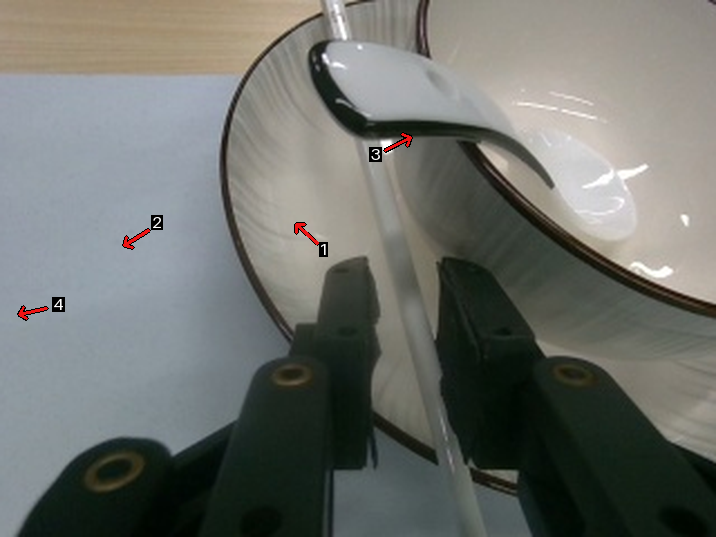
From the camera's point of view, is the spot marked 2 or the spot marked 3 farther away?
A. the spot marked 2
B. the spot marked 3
A.

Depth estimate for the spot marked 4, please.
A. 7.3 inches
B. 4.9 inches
B.

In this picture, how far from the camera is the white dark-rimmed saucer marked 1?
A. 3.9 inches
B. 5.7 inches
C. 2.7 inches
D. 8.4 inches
B.

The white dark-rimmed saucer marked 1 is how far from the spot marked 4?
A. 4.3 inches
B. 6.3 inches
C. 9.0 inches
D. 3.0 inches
D.

